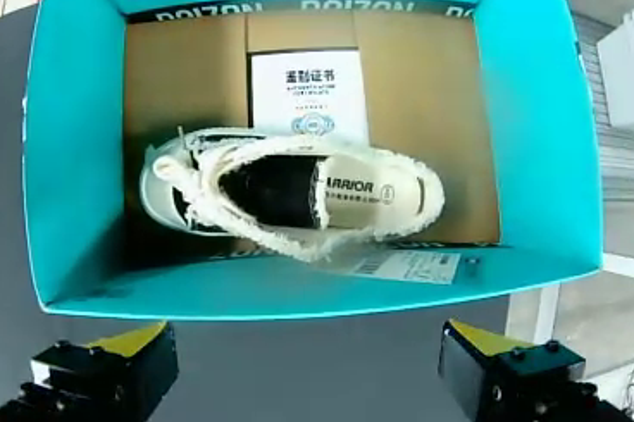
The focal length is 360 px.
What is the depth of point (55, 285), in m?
0.21
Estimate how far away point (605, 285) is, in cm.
111.3
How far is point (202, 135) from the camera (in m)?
0.30
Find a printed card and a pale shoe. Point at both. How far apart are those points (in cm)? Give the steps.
Printed card: at (295, 88), depth ≈ 34.5 cm
Pale shoe: at (292, 190), depth ≈ 28.3 cm
Difference across the image ≈ 10.2 cm
Depth difference = 34.5 - 28.3 = 6.2 cm
Distance = sqrt(difference across the image^2 + depth difference^2) = sqrt(10.2^2 + 6.2^2) = 11.9 cm
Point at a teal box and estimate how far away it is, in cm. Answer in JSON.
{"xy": [69, 138], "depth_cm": 24.3}
